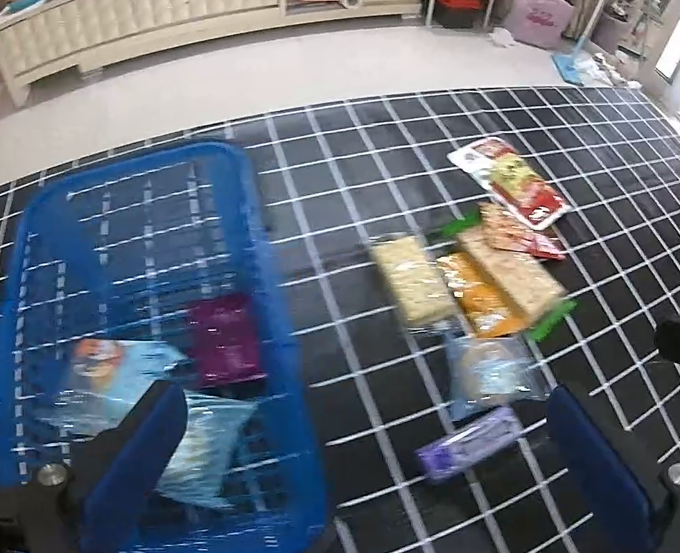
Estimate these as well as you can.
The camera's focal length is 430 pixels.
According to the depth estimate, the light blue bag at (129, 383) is 23.9 cm from the camera.
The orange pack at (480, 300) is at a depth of 35.8 cm.
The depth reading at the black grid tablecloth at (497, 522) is 26.2 cm.
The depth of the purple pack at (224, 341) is 33.1 cm.
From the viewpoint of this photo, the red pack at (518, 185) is 42.4 cm away.
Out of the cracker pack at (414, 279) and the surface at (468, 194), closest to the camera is the cracker pack at (414, 279).
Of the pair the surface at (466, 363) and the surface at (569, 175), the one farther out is the surface at (569, 175).
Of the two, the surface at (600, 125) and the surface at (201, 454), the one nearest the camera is the surface at (201, 454).
